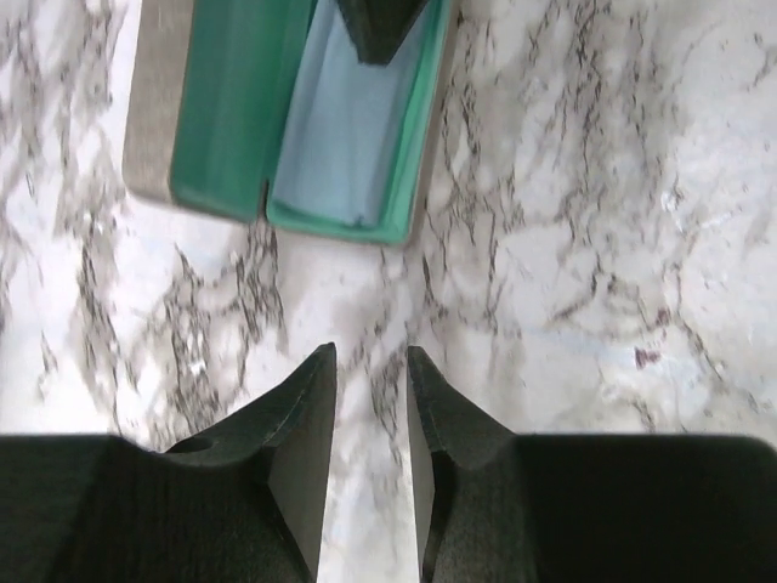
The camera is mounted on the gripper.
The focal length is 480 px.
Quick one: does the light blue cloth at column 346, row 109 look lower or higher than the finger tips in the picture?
Higher

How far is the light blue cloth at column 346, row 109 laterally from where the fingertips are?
Left 1.2 centimeters

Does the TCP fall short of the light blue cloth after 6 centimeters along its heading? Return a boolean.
True

